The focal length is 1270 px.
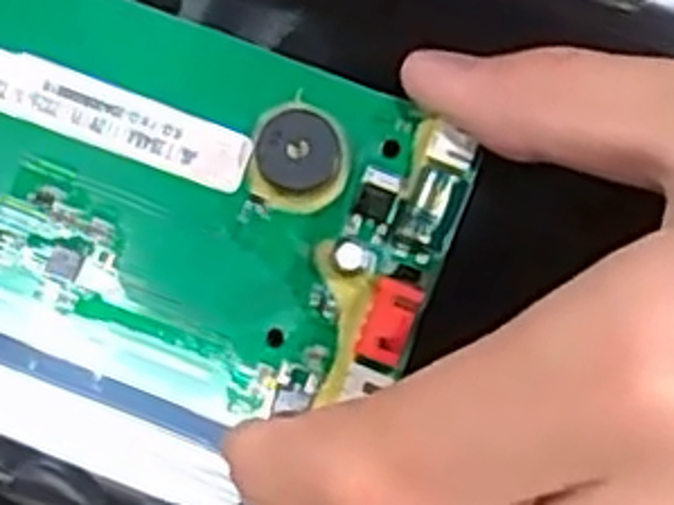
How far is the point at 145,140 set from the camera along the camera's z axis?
0.694 feet

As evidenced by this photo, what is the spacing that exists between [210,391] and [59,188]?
42mm

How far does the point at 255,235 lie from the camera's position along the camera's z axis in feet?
0.69

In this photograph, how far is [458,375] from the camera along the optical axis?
16.0cm

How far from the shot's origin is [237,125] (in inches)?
8.33

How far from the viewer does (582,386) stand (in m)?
0.14

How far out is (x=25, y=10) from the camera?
0.713 ft

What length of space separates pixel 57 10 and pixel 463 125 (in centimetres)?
7.4

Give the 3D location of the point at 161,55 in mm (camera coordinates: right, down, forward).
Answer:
(-30, -34, 217)

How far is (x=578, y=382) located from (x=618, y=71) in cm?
6.1

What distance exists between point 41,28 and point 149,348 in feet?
0.19

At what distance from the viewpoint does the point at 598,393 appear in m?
0.14

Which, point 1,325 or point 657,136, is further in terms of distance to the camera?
point 1,325

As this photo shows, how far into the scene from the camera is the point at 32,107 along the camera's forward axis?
21.2cm

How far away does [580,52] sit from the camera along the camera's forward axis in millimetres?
193

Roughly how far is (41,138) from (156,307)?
0.04 meters

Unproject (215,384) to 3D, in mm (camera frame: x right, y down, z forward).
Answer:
(-20, 22, 207)

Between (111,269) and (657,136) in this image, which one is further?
(111,269)

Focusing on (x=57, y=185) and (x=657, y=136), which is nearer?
(x=657, y=136)

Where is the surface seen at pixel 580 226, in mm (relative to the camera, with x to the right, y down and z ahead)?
(36, -4, 190)
